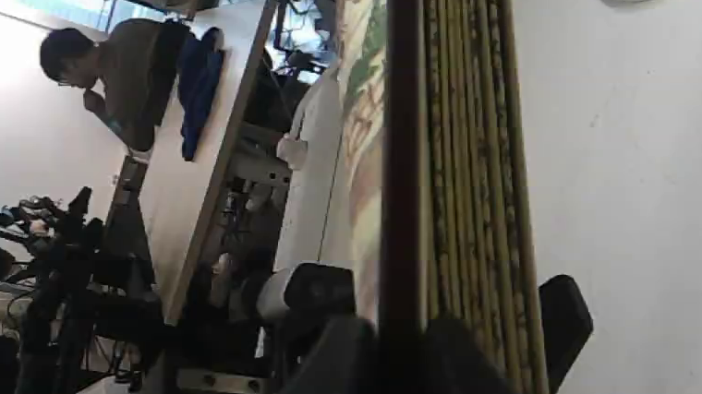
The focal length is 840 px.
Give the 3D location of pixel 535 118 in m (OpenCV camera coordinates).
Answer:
(0.116, -0.049, 0.515)

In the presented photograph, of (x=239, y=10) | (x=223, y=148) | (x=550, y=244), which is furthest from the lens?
(x=239, y=10)

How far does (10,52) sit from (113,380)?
2497mm

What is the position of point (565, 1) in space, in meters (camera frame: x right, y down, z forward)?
(0.135, -0.123, 0.516)

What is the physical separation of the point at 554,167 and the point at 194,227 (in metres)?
1.28

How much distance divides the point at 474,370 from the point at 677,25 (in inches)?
14.12

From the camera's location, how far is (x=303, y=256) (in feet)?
2.73

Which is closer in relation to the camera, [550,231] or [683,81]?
[683,81]

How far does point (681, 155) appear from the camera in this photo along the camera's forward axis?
15.03 inches

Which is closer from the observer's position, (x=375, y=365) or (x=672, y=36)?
(x=375, y=365)

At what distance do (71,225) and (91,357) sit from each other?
60.2 centimetres

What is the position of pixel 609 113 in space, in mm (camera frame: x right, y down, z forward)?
(139, -45, 442)

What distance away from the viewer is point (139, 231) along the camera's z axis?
99.56 inches

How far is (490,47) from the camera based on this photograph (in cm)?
14.6

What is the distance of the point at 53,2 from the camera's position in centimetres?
411.5

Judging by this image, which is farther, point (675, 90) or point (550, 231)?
point (550, 231)

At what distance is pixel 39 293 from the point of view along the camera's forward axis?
1.81m

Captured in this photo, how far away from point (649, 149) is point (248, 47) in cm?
135.3

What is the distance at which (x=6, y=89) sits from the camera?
12.728 ft

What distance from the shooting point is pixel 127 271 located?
7.517 feet

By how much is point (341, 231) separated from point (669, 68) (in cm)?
43.3

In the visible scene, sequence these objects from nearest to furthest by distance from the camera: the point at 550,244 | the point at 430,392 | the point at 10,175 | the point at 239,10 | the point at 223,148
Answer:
the point at 430,392, the point at 550,244, the point at 223,148, the point at 239,10, the point at 10,175

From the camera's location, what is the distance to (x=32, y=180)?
3.82 metres
